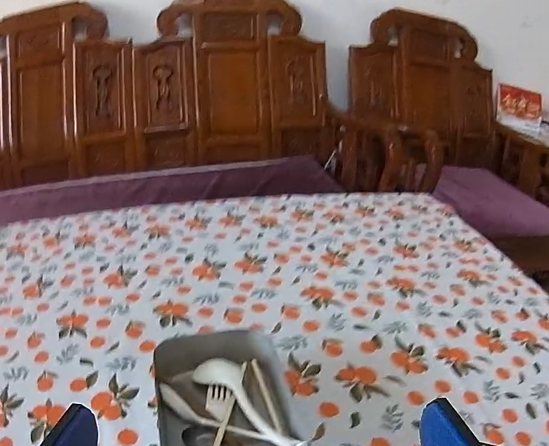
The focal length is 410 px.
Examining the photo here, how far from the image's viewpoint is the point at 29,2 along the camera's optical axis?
1201 mm

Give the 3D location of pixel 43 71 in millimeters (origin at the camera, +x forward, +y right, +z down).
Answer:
(1273, -829, -596)

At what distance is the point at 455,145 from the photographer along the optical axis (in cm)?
163.8

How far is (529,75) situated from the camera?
1.714m

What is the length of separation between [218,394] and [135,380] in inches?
4.06

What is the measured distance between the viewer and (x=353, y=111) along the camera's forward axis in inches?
61.49

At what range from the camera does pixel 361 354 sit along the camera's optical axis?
1.541 feet

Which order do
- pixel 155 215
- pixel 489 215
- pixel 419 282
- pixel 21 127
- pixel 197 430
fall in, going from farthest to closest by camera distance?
pixel 21 127, pixel 489 215, pixel 155 215, pixel 419 282, pixel 197 430

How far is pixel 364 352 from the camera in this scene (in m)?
0.473

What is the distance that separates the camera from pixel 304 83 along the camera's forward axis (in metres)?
1.489

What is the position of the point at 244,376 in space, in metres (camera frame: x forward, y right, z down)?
(0.425, -0.033, 0.167)

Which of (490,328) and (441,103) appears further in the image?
(441,103)

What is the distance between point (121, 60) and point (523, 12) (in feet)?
6.045

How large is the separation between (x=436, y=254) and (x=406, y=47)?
115.6 centimetres

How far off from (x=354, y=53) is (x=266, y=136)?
0.493 metres

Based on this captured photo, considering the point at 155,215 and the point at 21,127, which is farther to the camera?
the point at 21,127

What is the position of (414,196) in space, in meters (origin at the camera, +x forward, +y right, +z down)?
(0.970, 0.342, -0.072)

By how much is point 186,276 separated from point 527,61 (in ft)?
6.567

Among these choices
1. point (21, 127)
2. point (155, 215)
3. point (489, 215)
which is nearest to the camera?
point (155, 215)

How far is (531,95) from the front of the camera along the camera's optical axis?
1.642 metres

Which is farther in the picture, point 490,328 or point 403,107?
point 403,107

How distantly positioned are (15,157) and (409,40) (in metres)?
1.591

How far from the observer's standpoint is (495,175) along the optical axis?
5.143 ft
